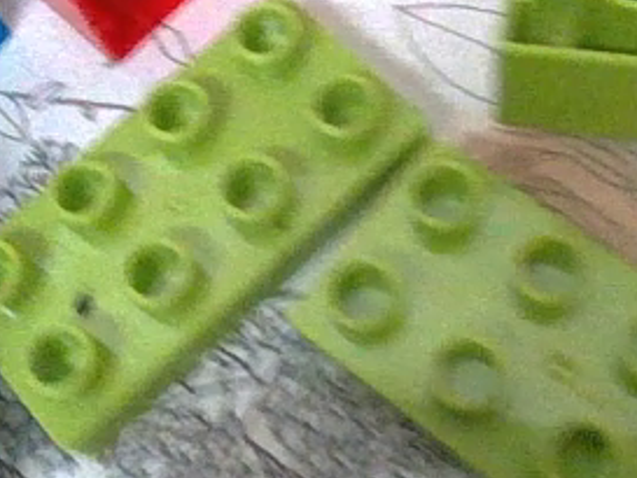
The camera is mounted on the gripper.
Prompt: Would you say pixel (278, 476) lies more than 15cm from where the camera is?
Response: no

Prompt: What is the direct line distance between pixel (278, 476) and pixel (423, 357), in cm?
Response: roughly 2.5cm

Prompt: how far is it pixel (488, 148) to pixel (519, 75)
Answer in cm.
Response: roughly 2.0cm

Prompt: Is pixel (488, 148) or pixel (507, 40) the nearer one?
Response: pixel (507, 40)

Prompt: Say how far pixel (418, 82) is from pixel (505, 61). Answer in cm.
Response: roughly 2.8cm

